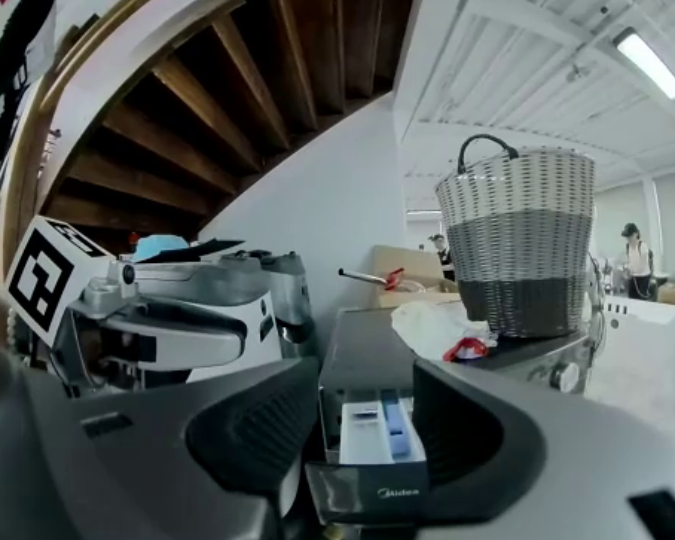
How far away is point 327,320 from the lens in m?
1.88

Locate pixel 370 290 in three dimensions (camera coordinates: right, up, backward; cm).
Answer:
(28.0, -17.7, -186.1)

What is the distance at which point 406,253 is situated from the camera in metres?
1.74

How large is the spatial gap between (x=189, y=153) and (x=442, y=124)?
8.834 feet

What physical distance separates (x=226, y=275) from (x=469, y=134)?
10.222ft

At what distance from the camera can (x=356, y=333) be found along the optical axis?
0.61 m

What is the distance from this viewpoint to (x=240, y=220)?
1741mm

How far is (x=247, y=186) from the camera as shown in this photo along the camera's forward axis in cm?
168.4

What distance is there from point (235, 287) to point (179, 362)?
46.7cm

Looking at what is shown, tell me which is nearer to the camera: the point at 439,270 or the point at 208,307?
the point at 208,307

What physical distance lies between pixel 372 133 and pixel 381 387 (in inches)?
75.69

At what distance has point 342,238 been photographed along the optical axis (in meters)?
1.79

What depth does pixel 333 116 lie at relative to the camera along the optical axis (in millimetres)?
1601

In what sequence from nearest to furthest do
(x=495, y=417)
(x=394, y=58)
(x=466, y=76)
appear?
(x=495, y=417) < (x=394, y=58) < (x=466, y=76)

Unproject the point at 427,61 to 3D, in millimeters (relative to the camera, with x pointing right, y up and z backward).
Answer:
(593, 1431, -1088)

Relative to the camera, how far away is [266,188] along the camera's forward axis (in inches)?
67.46

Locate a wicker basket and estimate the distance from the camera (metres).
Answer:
(516, 243), 0.388 metres
